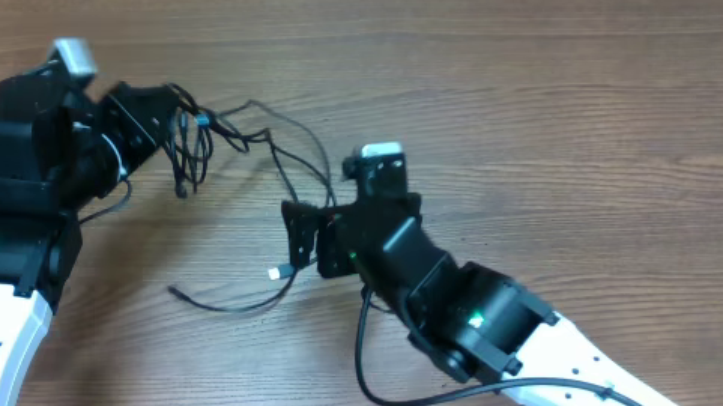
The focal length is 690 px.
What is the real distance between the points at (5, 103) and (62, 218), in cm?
9.8
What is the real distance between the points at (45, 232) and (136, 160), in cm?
14.6
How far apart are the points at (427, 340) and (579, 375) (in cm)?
10.9
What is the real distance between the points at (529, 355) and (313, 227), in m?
0.24
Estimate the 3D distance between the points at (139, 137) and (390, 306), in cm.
26.3
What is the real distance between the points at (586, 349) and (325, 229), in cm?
24.3
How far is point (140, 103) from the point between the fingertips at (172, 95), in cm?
3.8
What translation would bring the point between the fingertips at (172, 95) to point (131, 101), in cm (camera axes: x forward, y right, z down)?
-9.8, -2.3, 1.8
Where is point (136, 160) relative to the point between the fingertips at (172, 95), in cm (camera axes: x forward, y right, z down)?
-7.3, -2.3, 6.9
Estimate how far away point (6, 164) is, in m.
0.51
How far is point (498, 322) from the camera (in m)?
0.51
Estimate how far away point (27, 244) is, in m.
0.49
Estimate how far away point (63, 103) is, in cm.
52.0
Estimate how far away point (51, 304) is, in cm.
51.4
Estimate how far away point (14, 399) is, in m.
0.48
